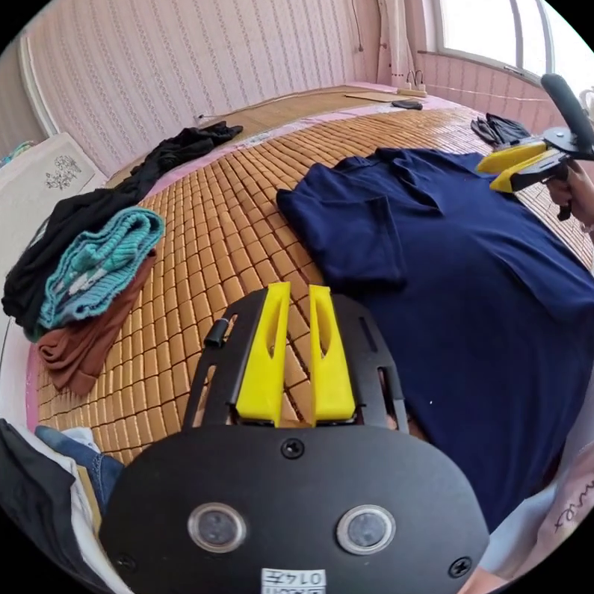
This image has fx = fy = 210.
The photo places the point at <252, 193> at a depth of 43 cm.
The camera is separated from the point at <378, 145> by 49 cm.
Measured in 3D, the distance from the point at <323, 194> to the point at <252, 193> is 16 cm.
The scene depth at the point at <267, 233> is 35 cm.
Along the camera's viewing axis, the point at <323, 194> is 37 cm out.
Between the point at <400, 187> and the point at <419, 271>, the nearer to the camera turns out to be the point at <419, 271>.
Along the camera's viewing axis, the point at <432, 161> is 40 cm out.
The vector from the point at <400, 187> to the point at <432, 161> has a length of 18 cm.
